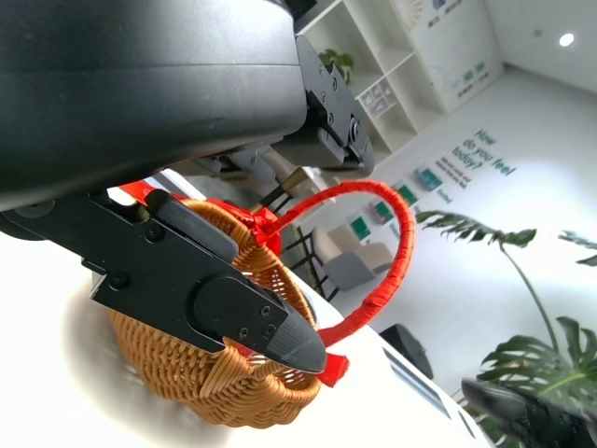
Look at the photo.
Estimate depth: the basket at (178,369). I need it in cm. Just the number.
21.1
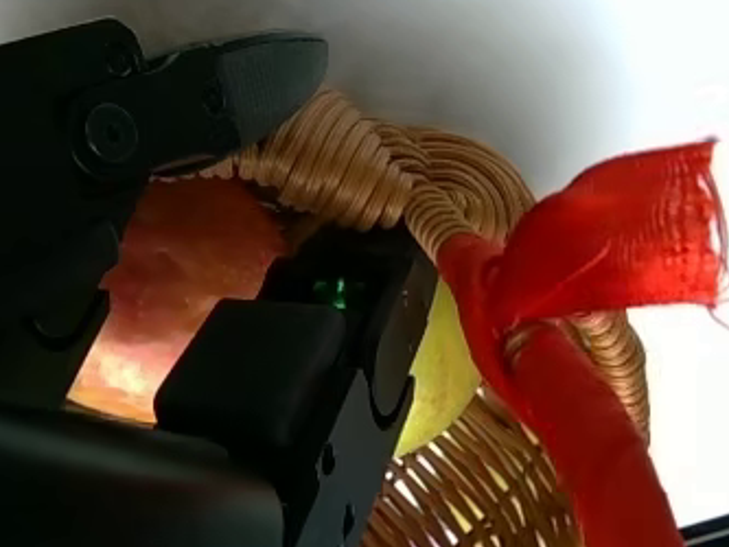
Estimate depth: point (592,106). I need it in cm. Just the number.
23.8
